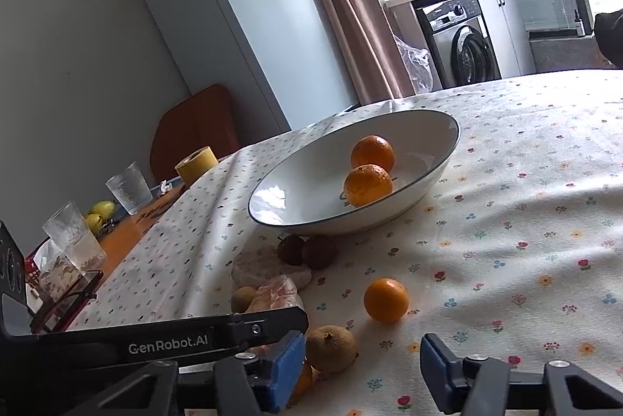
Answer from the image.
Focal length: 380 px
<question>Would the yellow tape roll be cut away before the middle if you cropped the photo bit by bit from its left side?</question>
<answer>Yes.</answer>
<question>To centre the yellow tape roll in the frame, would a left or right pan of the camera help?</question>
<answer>Left.</answer>
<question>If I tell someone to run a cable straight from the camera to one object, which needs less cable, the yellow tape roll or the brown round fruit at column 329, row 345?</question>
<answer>The brown round fruit.</answer>
